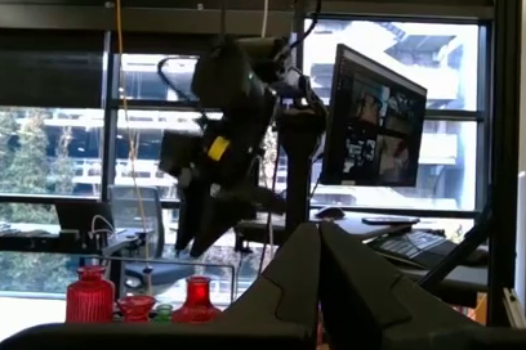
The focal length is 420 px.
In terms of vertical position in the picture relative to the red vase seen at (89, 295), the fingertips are further up.
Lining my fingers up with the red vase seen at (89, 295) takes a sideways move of 23 centimetres left.
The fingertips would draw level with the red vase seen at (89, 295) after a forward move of 30 centimetres.
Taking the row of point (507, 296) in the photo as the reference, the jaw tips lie above it.
